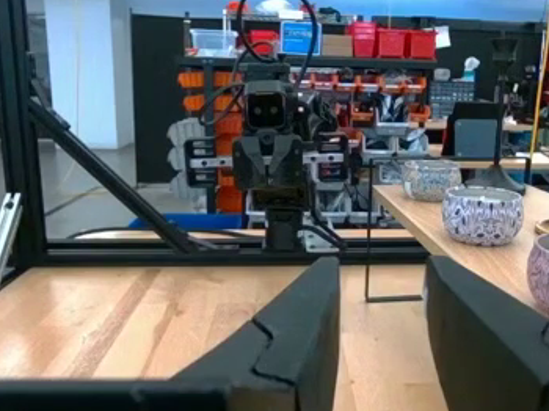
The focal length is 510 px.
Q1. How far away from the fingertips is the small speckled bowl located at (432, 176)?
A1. The small speckled bowl located at (432, 176) is 41.6 centimeters away.

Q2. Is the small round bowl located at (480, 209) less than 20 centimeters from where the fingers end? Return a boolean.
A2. False

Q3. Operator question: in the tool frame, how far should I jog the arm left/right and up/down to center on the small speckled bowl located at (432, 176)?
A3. Aligning the claw with the small speckled bowl located at (432, 176) in the tool frame takes 9.0 centimeters right and 11.2 centimeters down.

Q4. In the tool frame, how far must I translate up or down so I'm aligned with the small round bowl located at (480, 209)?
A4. The up/down offset of the small round bowl located at (480, 209) from the tool axis, in the tool frame, is 8.9 centimeters down.

